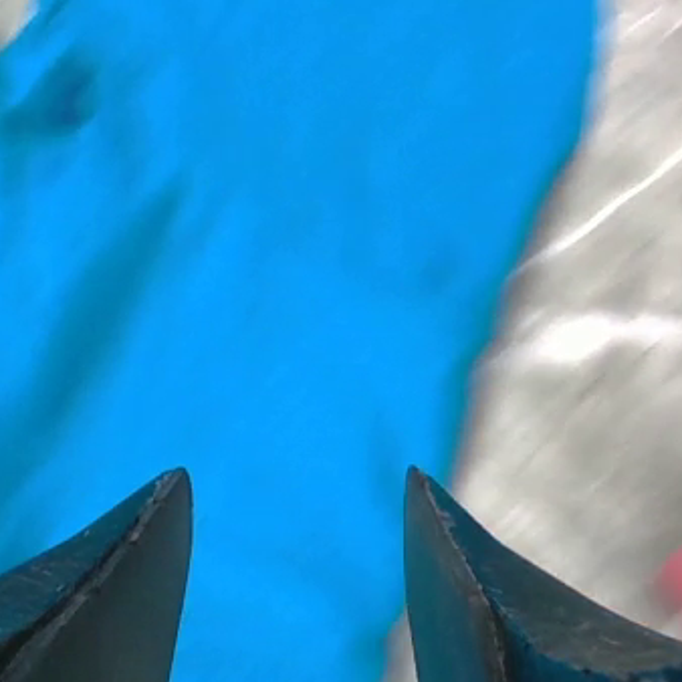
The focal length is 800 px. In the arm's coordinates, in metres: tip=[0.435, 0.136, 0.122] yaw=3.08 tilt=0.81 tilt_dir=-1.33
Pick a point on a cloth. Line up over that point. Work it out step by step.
Cloth: at (206, 233)
Going straight down, the gripper lands at: (410, 415)
Error right in the picture ≈ -0.069 m
Error up in the picture ≈ 0.059 m
Picture right, in the arm's axes = (cos(yaw), sin(yaw)) = (cos(3.08), sin(3.08)) = (-0.998, 0.062)
Picture up, in the arm's axes = (-sin(yaw), cos(yaw)) = (-0.062, -0.998)
Move = error right × picture right + error up × picture up = -0.069 × (-0.998, 0.062) + 0.059 × (-0.062, -0.998) = (0.065, -0.063) m
New position = tip + move = (0.435, 0.136) + (0.065, -0.063) = (0.500, 0.073) m
Length of the move = √(0.065² + (-0.063)²) = 0.091 m
Lined up already (within 0.02 m)? 0.091 ≥ 0.02, so no
